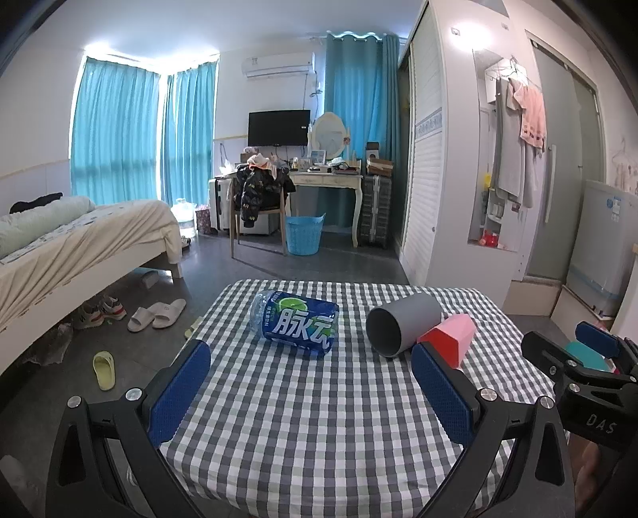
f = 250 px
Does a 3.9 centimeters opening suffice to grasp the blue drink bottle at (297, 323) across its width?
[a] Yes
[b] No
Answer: [b]
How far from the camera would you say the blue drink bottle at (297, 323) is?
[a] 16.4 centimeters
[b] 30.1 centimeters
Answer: [b]
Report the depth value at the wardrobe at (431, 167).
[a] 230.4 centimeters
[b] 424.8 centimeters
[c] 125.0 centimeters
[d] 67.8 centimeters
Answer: [c]
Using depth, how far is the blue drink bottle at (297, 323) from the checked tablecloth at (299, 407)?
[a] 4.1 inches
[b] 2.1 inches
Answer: [a]
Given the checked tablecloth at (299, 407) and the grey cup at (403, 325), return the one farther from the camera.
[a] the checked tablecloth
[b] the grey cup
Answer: [b]
